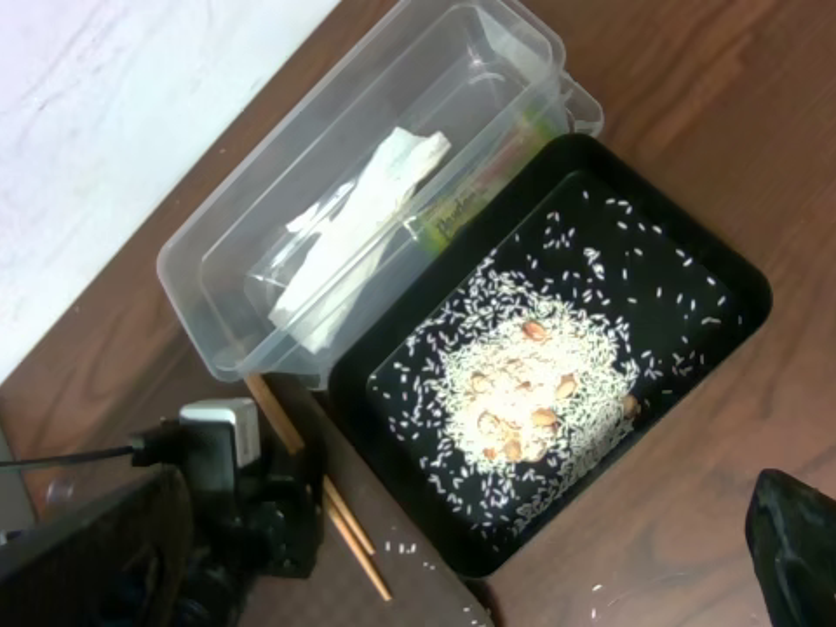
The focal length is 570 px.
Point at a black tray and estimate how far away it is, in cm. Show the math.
Position in the image: (685, 267)
Endpoints: (394, 494), (678, 210)
Size in pixels = sqrt((678 - 394)^2 + (494 - 210)^2) = 402 px
True size: about 28.8 cm
Distance from the camera = focal length * true size / size in pixels = 570 * 28.8 / 402 = 40.8 cm
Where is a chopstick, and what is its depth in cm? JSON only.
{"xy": [340, 514], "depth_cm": 44.3}
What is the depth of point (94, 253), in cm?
58.1
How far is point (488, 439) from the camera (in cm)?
41.1
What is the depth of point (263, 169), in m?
0.448
